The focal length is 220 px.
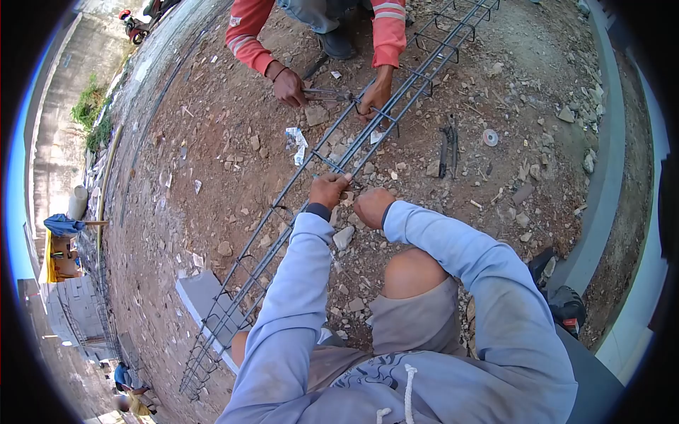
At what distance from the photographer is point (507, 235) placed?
21.46 inches

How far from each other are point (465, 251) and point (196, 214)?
3.586 ft

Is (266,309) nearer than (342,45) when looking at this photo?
Yes

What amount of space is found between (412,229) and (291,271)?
210 millimetres

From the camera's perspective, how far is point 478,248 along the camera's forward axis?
0.254m

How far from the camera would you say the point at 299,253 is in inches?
13.70

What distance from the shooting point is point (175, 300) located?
0.941 metres

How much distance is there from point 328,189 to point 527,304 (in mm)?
395

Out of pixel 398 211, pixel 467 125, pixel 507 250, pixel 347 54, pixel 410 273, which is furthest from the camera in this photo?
pixel 347 54

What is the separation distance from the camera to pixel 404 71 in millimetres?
633

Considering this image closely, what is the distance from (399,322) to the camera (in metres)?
0.326

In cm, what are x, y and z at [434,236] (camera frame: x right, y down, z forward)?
(14.6, 4.0, 32.1)

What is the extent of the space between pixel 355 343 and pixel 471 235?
58.9 centimetres

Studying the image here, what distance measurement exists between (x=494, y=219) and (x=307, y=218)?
56.7 cm

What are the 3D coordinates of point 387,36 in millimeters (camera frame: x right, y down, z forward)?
(111, -426, 398)

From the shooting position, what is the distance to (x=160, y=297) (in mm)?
999

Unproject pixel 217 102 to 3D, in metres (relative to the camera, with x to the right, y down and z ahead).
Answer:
(-0.627, -0.549, 0.872)

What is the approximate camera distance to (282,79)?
0.515m

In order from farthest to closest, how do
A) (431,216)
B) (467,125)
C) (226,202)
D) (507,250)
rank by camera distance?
(226,202) > (467,125) > (431,216) > (507,250)

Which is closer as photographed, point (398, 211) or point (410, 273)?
point (410, 273)

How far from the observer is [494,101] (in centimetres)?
55.3

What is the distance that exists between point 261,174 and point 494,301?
0.803 meters

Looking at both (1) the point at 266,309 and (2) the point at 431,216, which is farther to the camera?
(2) the point at 431,216
